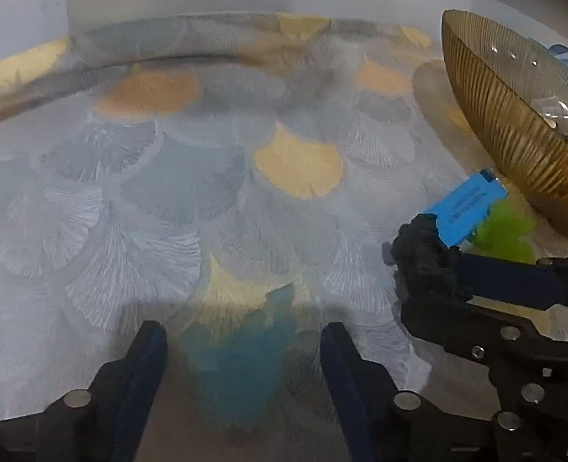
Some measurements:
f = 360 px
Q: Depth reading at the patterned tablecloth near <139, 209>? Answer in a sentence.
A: Measured from the camera, the patterned tablecloth near <139, 209> is 13.8 cm away.
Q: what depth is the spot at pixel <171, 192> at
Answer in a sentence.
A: The spot at pixel <171, 192> sits 14.7 cm from the camera.
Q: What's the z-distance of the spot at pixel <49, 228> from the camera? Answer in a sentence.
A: The range from the camera to the spot at pixel <49, 228> is 12.5 cm.
